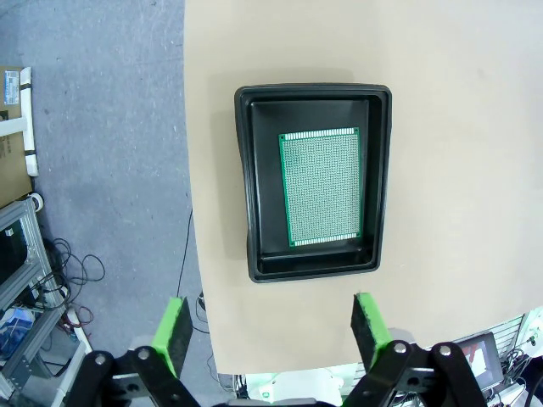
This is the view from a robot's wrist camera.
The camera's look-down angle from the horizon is 70°.
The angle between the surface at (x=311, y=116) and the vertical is 87°.
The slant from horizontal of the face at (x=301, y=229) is 1°.
